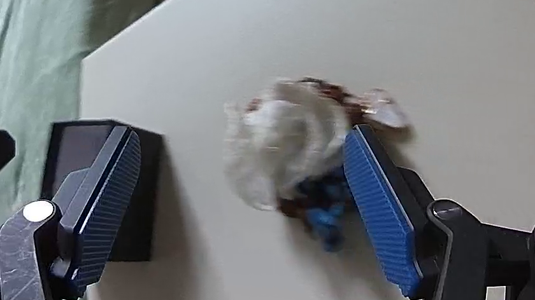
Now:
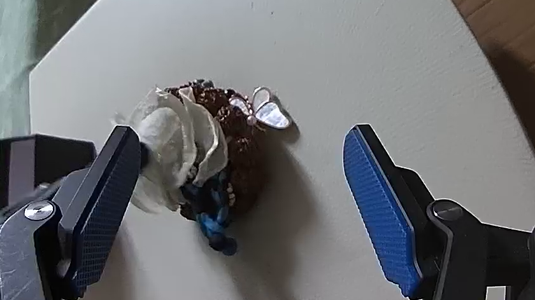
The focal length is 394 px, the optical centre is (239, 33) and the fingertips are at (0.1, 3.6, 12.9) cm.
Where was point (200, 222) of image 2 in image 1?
[305, 218]
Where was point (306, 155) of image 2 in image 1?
[421, 156]
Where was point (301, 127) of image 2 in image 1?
[417, 128]
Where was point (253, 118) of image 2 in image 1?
[369, 116]
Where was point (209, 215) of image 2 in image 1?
[323, 210]
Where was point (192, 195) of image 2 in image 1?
[306, 189]
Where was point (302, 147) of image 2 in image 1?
[417, 147]
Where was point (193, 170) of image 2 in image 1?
[311, 164]
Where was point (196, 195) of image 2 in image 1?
[311, 189]
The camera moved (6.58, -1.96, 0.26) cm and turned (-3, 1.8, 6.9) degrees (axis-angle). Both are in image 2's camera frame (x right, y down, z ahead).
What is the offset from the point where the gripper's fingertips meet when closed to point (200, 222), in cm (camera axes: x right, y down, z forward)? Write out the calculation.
Match in image 1: (305, 218)
Lens distortion: too large to triangulate
Estimated depth ≈ 20.3 cm
Right of the camera ≈ -2.2 cm
Down from the camera ≈ 10.7 cm
Offset = (right, down, depth) − fingertips = (-2.2, 10.7, 20.3) − (0.1, 3.6, 12.9) = (-2.3, 7.1, 7.4) cm
Between the fingers? no
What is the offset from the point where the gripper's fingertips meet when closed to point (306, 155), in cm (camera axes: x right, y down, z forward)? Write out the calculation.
Match in image 1: (421, 156)
Lens distortion: too large to triangulate
Estimated depth ≈ 20.1 cm
Right of the camera ≈ 3.6 cm
Down from the camera ≈ 6.5 cm
Offset = (right, down, depth) − fingertips = (3.6, 6.5, 20.1) − (0.1, 3.6, 12.9) = (3.5, 2.9, 7.2) cm
Between the fingers? no
